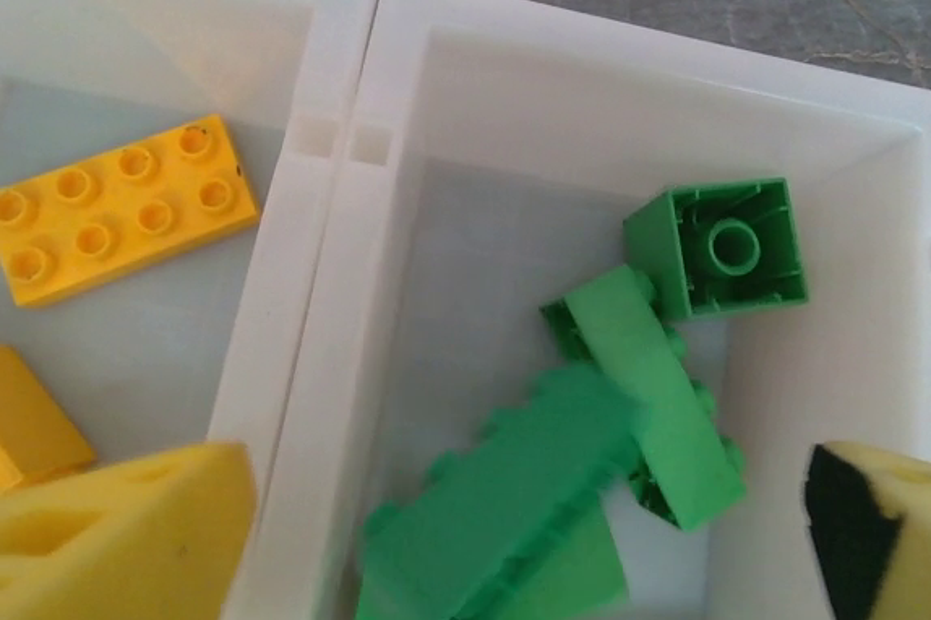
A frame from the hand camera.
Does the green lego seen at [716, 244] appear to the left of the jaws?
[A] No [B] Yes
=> [A]
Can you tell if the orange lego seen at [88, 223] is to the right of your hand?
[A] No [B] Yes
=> [A]
